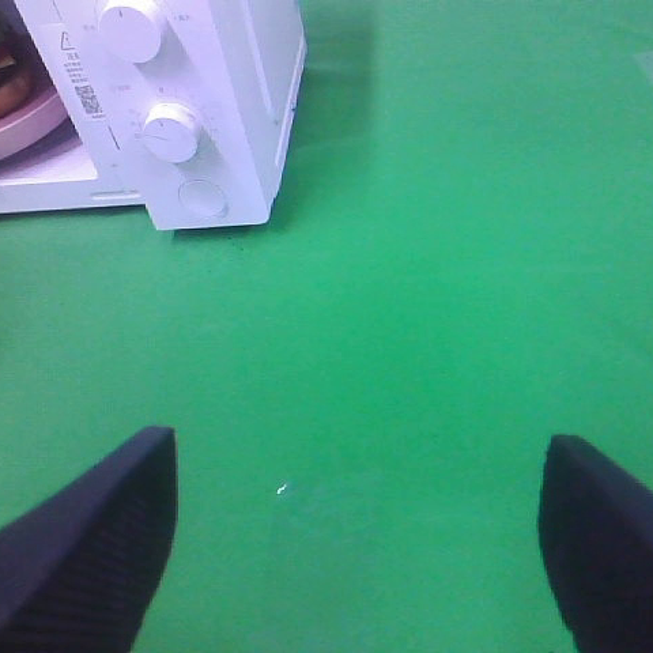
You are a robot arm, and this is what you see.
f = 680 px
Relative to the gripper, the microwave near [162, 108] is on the left.
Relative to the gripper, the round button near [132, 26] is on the left.
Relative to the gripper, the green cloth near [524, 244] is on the right.
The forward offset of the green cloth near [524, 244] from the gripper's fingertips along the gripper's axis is 38.6 cm.
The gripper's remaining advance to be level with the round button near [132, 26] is 33.1 cm.
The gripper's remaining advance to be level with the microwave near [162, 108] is 36.5 cm.
